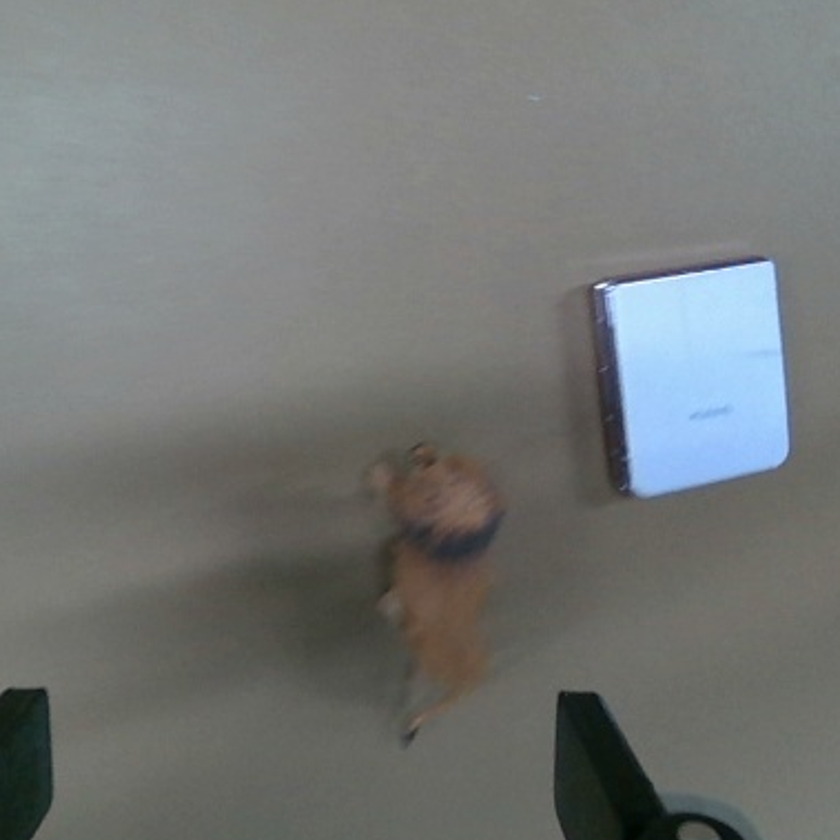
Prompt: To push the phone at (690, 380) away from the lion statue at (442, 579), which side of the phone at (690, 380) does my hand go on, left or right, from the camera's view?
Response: left

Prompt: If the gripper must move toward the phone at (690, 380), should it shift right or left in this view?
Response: right

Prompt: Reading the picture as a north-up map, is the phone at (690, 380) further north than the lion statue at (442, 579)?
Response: yes

